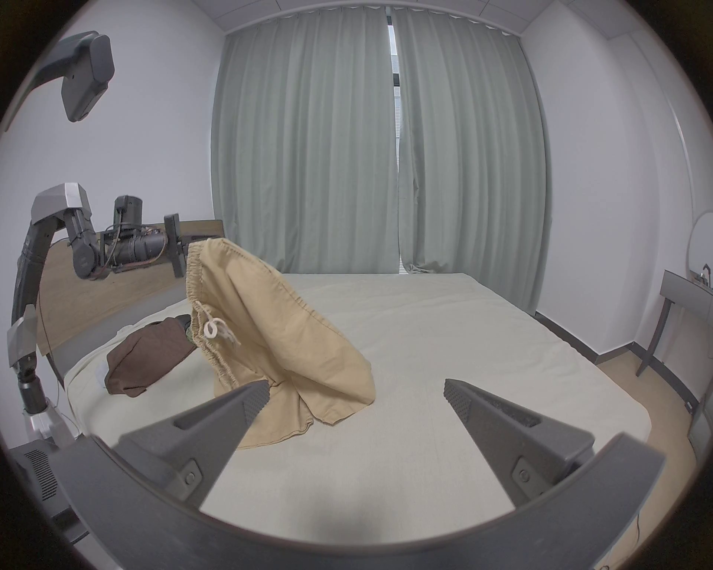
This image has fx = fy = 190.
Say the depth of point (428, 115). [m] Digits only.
1.021
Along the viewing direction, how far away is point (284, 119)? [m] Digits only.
1.104
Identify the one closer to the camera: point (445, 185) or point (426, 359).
point (426, 359)
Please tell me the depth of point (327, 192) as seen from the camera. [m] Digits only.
1.304
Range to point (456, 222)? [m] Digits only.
1.285
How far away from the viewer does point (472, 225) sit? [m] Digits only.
1.278
